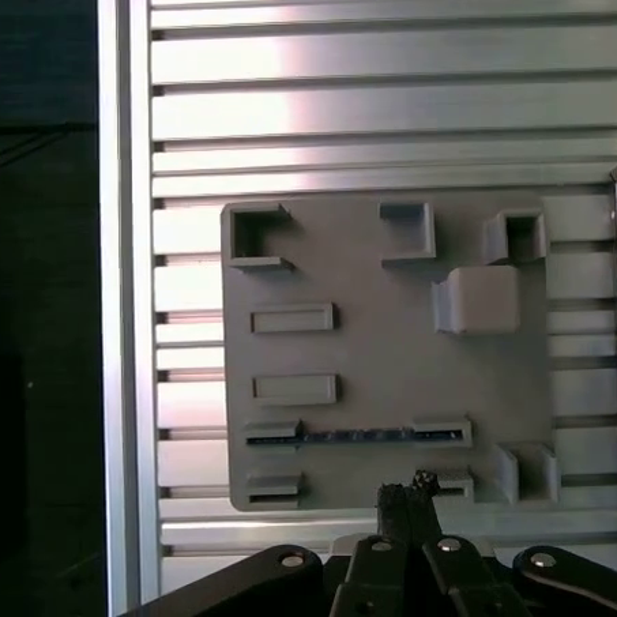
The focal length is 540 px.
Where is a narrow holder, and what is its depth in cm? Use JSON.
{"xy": [409, 221], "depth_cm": 36.1}
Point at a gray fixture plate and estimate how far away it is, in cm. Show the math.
Location: (361, 345)
Edges: (226, 354), (546, 343)
Size in pixels = √((546 - 226)² + (354 - 343)²) = 320 px
Real size ≈ 21.5 cm
Depth = focal length · real size / size in pixels = 540 · 21.5 / 320 = 36.3 cm
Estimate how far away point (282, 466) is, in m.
0.359
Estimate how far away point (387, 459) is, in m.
0.359
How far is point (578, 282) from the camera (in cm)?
36.8
